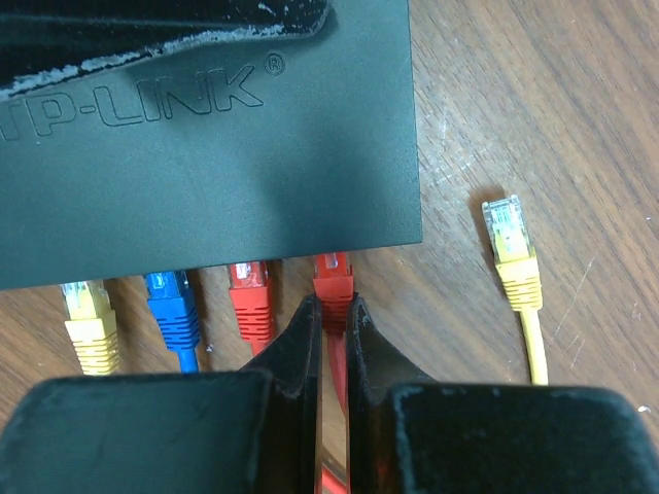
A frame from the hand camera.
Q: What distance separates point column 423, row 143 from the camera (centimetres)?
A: 13.4
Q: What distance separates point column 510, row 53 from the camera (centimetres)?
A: 12.5
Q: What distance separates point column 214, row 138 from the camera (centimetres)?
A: 11.2
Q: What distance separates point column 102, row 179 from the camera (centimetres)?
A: 11.5
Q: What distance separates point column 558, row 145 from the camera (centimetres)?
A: 13.4
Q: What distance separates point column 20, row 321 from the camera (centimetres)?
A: 15.9
